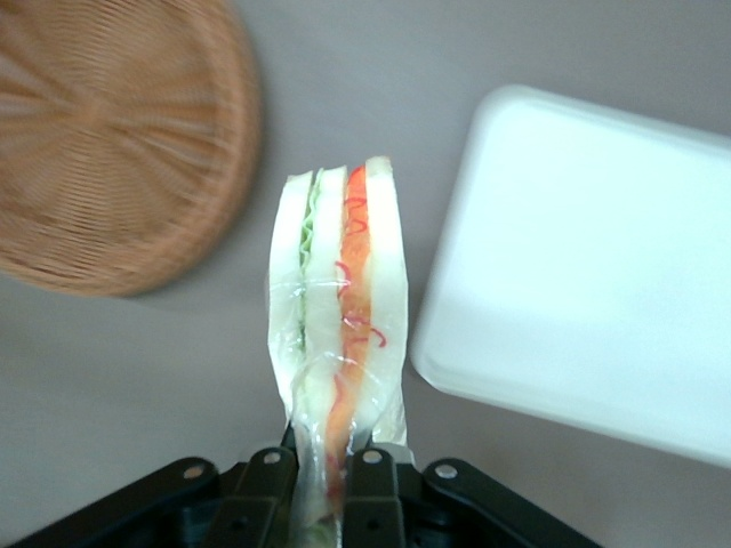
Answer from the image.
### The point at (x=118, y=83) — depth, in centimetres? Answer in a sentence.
The z-distance from the camera to the point at (x=118, y=83) is 36.6 cm.

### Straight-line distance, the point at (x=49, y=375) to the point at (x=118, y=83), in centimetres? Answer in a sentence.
The 3D distance between the point at (x=49, y=375) and the point at (x=118, y=83) comes to 29.1 cm.

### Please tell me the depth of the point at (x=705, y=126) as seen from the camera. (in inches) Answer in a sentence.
Seen from the camera, the point at (x=705, y=126) lies at a depth of 14.1 in.

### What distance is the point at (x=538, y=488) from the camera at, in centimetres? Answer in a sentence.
The point at (x=538, y=488) is at a depth of 43.4 cm.

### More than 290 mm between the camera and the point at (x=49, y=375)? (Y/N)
Y

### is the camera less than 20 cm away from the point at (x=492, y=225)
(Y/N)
N

